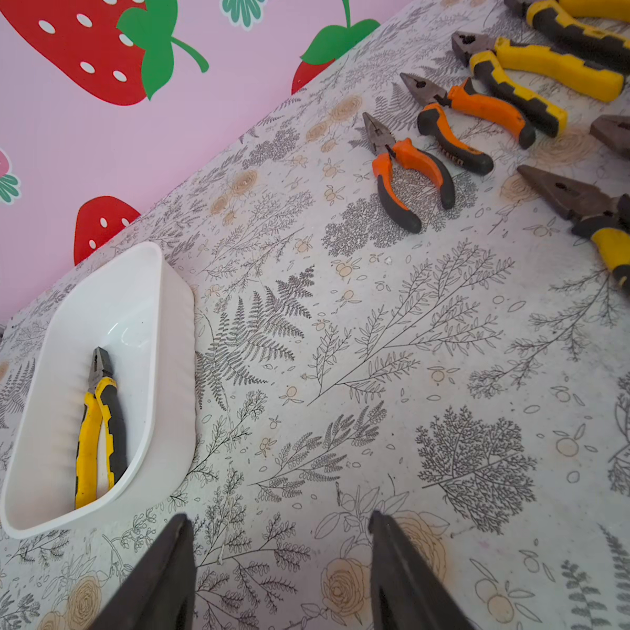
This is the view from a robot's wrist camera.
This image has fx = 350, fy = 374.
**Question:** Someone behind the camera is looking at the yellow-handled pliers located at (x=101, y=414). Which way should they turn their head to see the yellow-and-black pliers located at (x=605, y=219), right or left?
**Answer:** right

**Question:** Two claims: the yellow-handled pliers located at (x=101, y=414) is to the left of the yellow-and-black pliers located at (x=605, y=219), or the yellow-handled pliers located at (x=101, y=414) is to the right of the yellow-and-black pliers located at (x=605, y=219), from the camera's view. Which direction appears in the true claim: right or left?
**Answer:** left

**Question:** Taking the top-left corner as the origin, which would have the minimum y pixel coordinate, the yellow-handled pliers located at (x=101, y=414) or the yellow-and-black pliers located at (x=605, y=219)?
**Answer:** the yellow-and-black pliers

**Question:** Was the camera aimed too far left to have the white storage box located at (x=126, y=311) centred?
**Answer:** no

